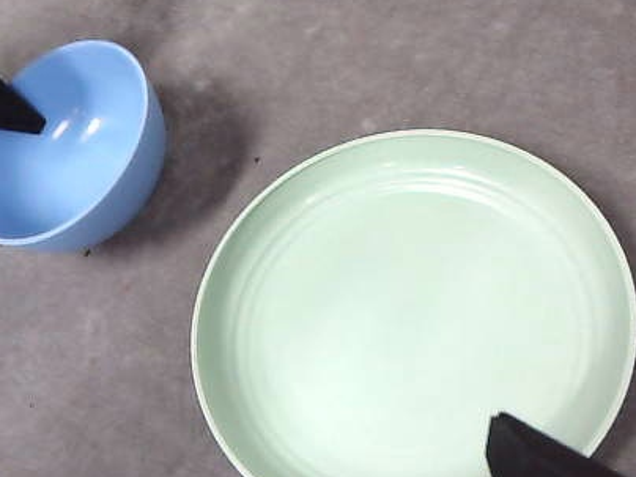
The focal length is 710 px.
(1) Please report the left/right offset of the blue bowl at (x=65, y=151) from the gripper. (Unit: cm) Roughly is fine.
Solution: Should be 11 cm left.
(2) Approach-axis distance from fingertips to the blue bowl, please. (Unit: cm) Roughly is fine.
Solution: About 35 cm along the axis.
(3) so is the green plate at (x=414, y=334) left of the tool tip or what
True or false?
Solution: False
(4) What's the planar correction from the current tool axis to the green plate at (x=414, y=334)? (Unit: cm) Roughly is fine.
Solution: Move 9 cm right and 8 cm down.
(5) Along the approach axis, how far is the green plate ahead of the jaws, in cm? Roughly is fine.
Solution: 20 cm.
